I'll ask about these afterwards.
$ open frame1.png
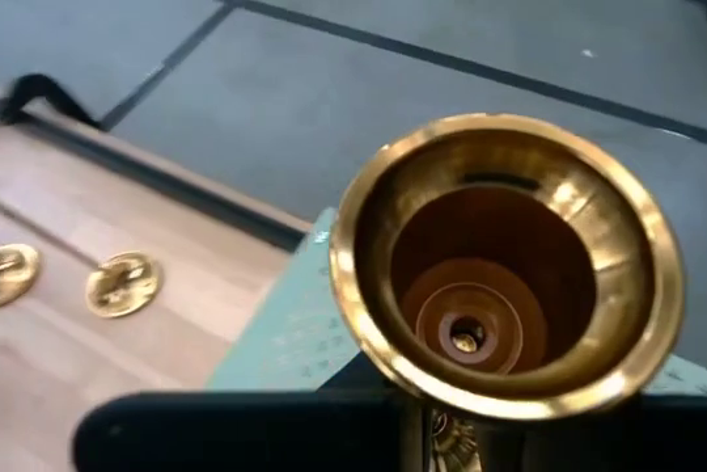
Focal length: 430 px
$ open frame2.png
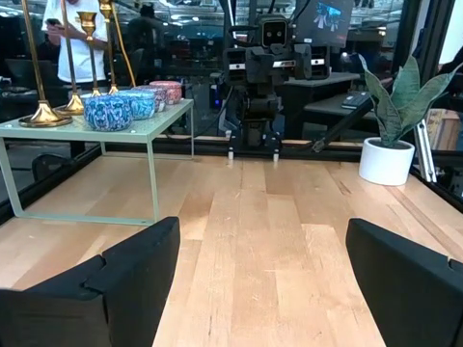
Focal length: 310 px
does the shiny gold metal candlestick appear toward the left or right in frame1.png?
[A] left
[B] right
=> [B]
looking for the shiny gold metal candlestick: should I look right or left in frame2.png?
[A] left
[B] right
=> [A]
